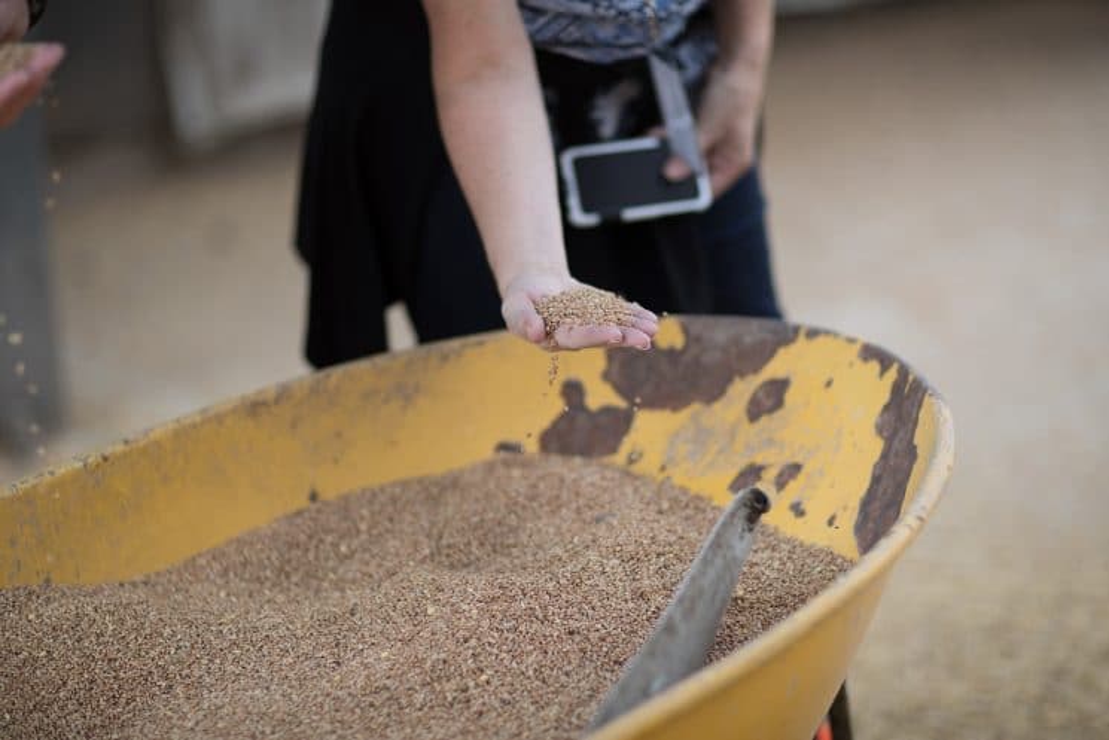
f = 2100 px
<question>Tell me the width of the metal scoop handle at [691, 611] in the real world.</question>
<answer>around 0.04 meters</answer>
<question>Tell me the width of the phone case at [625, 183] in the real world.</question>
<answer>around 0.08 meters</answer>
<question>What size is the phone case at [625, 183] along its longest edge?</question>
<answer>around 0.14 meters</answer>
<question>how far away is the phone case at [625, 183] from the camera in this shot</question>
<answer>around 2.02 meters</answer>
